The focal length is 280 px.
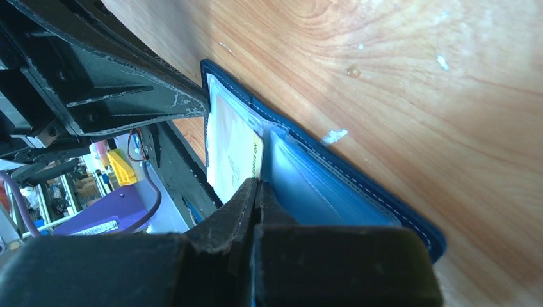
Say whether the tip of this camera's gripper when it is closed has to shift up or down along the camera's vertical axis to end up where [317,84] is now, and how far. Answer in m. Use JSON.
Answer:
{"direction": "up", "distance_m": 0.044}

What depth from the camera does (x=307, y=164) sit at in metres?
0.120

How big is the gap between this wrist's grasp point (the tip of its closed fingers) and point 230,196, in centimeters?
5.5

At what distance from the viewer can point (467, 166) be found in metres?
0.074

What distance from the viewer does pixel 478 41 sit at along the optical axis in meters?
0.063

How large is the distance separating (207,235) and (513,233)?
8.0 centimetres

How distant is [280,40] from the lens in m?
0.115

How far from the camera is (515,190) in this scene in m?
0.067

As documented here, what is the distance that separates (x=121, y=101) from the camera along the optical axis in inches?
6.76

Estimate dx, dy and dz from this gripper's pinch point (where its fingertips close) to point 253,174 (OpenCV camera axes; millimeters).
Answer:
(-3, -5, 8)

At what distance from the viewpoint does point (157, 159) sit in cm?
35.8

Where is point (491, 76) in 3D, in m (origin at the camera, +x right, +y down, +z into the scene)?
(0.052, -0.018, 0.063)

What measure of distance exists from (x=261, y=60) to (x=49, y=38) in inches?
4.49

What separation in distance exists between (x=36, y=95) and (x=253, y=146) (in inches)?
5.10

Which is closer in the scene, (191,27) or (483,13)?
(483,13)

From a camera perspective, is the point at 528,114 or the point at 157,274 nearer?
the point at 157,274

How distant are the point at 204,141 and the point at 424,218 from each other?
16.3cm

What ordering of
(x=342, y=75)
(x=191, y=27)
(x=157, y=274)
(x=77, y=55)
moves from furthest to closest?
(x=191, y=27), (x=77, y=55), (x=342, y=75), (x=157, y=274)

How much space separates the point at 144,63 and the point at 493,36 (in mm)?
156

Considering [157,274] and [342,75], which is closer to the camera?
[157,274]

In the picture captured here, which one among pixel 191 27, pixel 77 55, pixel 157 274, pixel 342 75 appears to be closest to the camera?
pixel 157 274

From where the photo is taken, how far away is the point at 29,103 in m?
0.153

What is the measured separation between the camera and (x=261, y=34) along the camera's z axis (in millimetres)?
123

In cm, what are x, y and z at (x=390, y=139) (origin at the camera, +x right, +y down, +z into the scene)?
(4.0, -0.4, 8.9)

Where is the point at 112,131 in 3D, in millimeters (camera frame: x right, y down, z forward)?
(-100, -13, 175)

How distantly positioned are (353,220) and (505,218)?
0.049 metres

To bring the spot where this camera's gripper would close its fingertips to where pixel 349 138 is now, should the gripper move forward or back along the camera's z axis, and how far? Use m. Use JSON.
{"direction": "back", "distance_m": 0.047}
